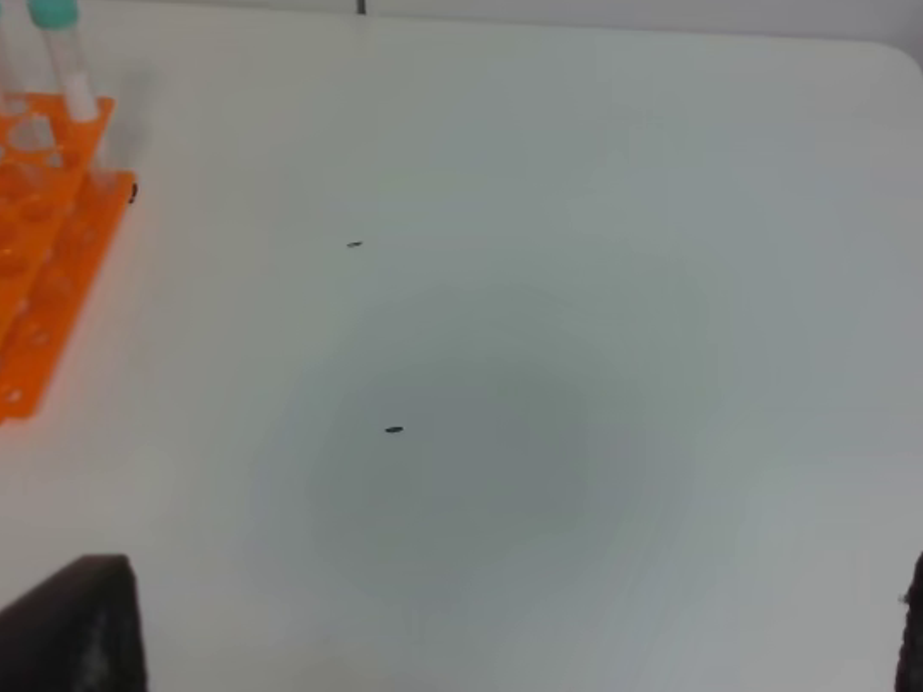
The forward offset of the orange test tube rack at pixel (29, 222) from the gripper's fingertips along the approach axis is 37.5 centimeters.
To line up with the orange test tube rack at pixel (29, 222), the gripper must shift left.
